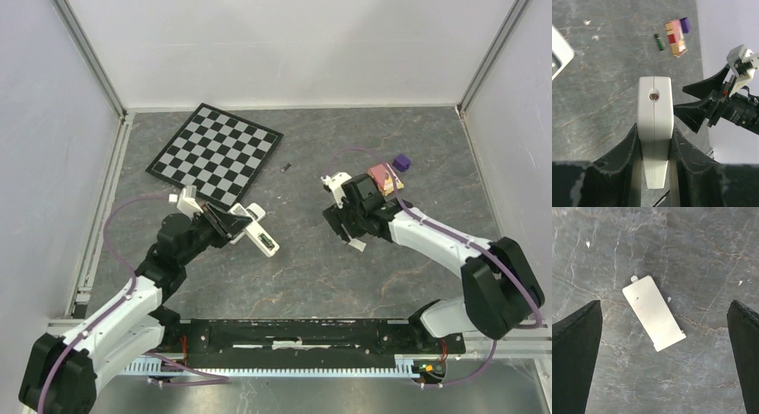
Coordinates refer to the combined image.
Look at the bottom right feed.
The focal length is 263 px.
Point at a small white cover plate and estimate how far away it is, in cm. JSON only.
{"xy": [653, 313], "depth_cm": 20.0}
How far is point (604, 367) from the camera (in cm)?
21.3
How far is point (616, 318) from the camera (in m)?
0.201
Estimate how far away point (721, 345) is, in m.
0.222
